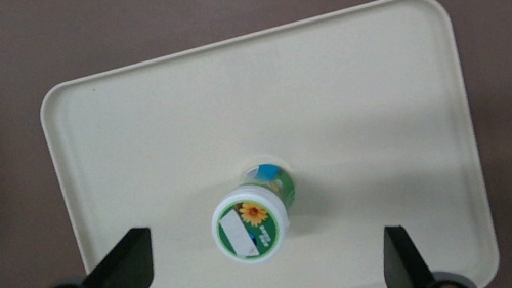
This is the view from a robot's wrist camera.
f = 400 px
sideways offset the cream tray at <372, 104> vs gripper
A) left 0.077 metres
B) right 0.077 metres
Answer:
B
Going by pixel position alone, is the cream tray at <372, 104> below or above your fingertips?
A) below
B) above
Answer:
B
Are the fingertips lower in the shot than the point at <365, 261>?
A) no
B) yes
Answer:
A
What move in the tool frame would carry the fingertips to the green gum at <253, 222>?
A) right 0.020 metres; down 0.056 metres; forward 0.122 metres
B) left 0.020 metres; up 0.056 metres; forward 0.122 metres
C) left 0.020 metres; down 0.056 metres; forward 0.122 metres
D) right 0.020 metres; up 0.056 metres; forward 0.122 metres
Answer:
C
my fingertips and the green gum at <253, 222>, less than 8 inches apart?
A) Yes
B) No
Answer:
A
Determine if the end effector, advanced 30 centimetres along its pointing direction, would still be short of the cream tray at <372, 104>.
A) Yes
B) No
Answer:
B
